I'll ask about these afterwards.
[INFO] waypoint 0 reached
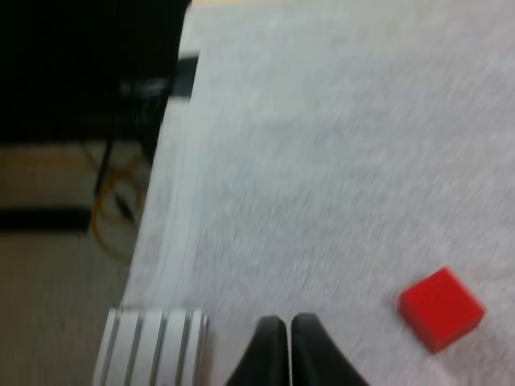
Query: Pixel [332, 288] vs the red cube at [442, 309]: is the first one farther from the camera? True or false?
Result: true
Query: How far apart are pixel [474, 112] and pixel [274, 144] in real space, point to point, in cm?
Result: That's roughly 18.5 centimeters.
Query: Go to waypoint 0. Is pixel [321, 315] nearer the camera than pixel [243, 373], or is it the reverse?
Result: pixel [243, 373]
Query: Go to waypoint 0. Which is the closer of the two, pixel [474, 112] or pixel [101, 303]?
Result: The closer one is pixel [474, 112].
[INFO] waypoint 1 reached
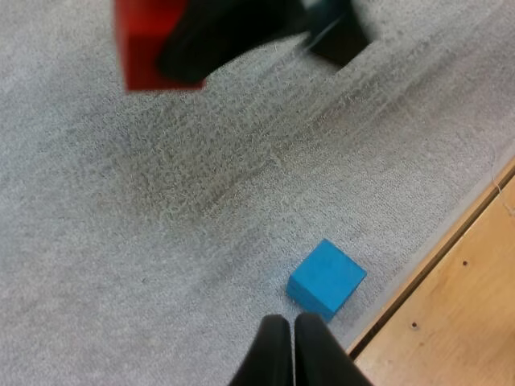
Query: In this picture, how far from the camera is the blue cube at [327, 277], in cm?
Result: I'd say 33.9 centimeters.
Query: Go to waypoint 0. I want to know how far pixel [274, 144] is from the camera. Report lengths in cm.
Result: I'd say 47.3 centimeters.
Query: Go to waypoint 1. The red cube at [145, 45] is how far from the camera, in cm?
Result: Its depth is about 21.5 centimeters.
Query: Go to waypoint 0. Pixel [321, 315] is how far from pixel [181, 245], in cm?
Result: They're about 13.9 centimeters apart.
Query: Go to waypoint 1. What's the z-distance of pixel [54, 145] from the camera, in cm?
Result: The depth is 42.4 centimeters.
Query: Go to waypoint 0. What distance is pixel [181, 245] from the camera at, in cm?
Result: Estimated at 43.2 centimeters.
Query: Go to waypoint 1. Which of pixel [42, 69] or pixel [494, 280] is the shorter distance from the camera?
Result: The closer one is pixel [494, 280].
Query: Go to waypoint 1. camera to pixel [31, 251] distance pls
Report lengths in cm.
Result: 38.3 centimeters from the camera.
